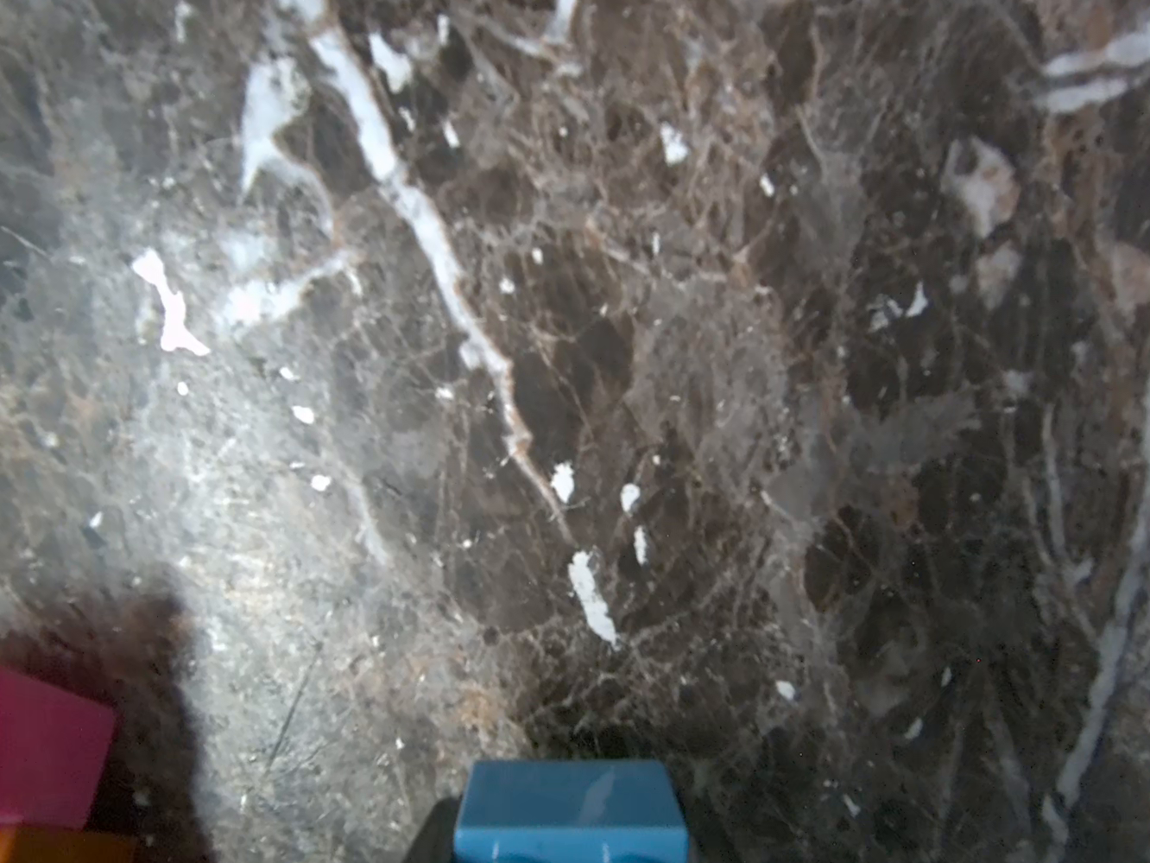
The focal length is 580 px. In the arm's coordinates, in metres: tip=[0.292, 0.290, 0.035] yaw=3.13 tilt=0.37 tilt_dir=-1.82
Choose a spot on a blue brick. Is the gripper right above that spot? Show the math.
Blue brick: pixel (569, 860)
Spot straight below the gripper: (563, 828)
Error right in the picture ≈ -0.001 m
Error up in the picture ≈ 0.007 m, after correcting for the viewing angle (in raw pixels, the point is below the landing spot)
Picture right, in the arm's axes = (cos(yaw), sin(yaw)) = (cos(3.13), sin(3.13)) = (-1.000, 0.012)
Picture up, in the arm's axes = (-sin(yaw), cos(yaw)) = (-0.012, -1.000)
Move = error right * picture right + error up * picture up = -0.001 * (-1.000, 0.012) + 0.007 * (-0.012, -1.000) = (0.001, -0.007) m
Target = tip + move = (0.292, 0.290) + (0.001, -0.007) = (0.293, 0.283) m
Length of the move = sqrt(0.001^2 + (-0.007)^2) = 0.007 m
Lined up (within 0.02 m)? 0.007 < 0.02, so yes
